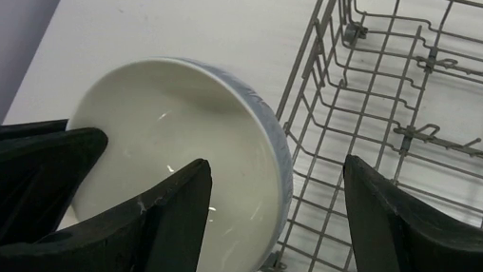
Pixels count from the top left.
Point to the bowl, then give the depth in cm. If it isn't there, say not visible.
(164, 142), 21.9 cm

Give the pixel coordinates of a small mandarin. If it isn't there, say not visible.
not visible

